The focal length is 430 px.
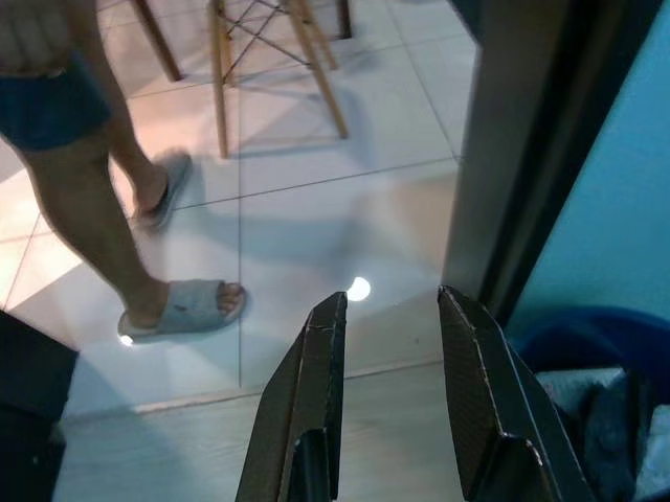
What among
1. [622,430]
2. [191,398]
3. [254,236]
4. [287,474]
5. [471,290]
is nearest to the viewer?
[287,474]

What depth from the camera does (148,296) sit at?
799 mm

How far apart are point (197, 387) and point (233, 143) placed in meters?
0.664

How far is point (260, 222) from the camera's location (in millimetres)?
996

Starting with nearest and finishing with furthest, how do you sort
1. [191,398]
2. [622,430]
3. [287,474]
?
[287,474], [622,430], [191,398]

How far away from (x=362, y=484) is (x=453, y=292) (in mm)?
661

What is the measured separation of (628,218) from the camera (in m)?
0.397

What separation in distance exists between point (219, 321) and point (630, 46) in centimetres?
77.1

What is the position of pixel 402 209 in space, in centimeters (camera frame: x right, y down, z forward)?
(14.4, -9.4, 98.1)

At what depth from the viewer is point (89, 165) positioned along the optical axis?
560 millimetres

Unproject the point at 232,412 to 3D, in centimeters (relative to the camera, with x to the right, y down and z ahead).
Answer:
(-19.2, 29.1, 76.6)

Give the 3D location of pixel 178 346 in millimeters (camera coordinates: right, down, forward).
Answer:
(-319, 190, 844)

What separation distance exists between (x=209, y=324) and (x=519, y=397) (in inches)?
32.99

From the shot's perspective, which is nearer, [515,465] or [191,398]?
[515,465]

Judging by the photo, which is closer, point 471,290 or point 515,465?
point 515,465

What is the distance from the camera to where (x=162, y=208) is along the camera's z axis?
1025 millimetres

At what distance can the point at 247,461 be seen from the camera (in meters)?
0.067

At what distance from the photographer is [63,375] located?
0.800 m

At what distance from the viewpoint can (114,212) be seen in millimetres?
642

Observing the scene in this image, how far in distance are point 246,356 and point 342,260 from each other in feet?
0.906

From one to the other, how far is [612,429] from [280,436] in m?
0.579

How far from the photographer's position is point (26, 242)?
3.386 feet

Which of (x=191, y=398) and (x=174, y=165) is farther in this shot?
(x=174, y=165)
